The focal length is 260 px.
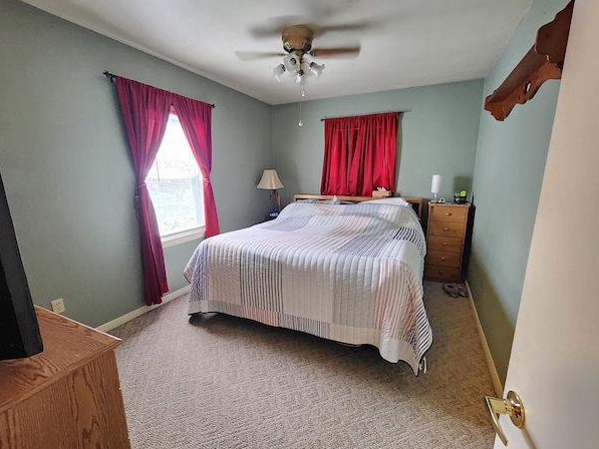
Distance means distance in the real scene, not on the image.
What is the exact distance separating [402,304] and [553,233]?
1250 millimetres

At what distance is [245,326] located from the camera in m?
2.31

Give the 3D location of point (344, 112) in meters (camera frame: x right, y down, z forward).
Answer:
(0.66, -1.63, 3.81)

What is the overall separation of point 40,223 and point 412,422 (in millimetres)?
2669

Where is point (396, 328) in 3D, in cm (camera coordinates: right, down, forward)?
(61, 64, 164)

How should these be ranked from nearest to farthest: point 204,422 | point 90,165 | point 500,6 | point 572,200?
point 572,200 → point 204,422 → point 500,6 → point 90,165

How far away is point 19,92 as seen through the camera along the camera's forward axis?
1.72 metres

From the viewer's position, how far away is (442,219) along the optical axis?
10.1 ft

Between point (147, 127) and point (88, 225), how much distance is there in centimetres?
99

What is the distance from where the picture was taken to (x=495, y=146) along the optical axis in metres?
2.22

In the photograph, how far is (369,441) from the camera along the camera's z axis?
1.32 meters

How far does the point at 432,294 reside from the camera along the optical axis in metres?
2.88

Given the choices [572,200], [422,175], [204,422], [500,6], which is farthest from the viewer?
[422,175]

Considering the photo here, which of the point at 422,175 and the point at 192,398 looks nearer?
the point at 192,398

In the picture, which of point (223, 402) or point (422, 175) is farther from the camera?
point (422, 175)

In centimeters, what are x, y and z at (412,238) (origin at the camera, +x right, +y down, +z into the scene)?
(107, 12, 247)

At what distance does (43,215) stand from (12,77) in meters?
0.90

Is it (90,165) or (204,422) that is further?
(90,165)

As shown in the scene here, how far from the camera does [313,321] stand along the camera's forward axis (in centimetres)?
191

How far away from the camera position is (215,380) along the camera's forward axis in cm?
172

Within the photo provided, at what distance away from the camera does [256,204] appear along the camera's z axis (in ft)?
13.6

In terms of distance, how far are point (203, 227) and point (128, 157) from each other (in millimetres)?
1122

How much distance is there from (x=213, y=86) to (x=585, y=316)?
3595mm
